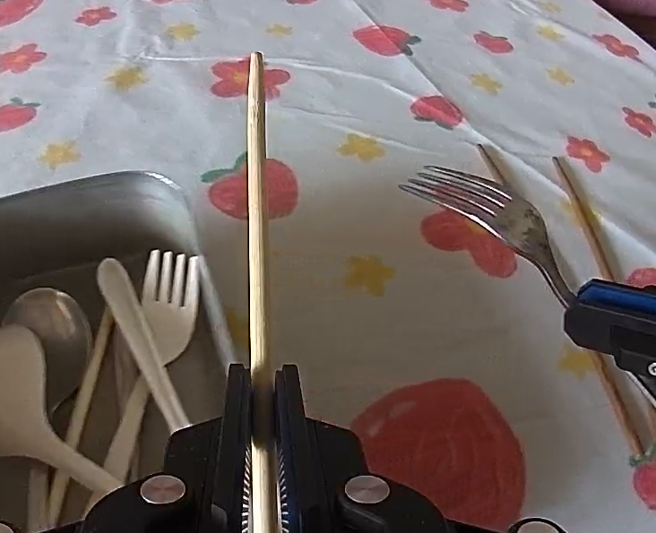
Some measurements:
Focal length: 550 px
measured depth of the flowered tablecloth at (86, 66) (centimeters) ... 35
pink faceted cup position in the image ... no pink faceted cup in view
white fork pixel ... (171, 299)
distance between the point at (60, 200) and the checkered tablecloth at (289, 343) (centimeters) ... not in frame
